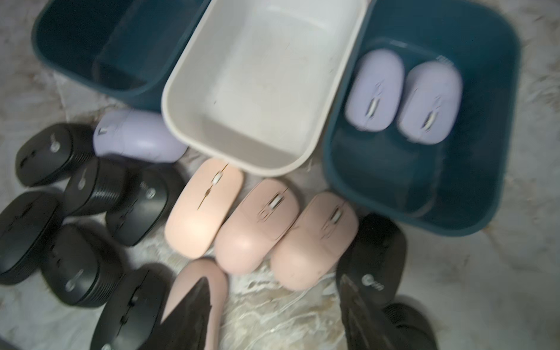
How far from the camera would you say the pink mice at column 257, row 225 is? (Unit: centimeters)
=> 20.6 cm
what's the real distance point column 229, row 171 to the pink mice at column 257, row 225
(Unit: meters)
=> 0.069 m
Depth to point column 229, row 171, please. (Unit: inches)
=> 9.1 in
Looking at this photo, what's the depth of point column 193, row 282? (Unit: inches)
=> 7.9 in
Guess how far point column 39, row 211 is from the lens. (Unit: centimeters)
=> 21.7 cm
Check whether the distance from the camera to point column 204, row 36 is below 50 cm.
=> yes
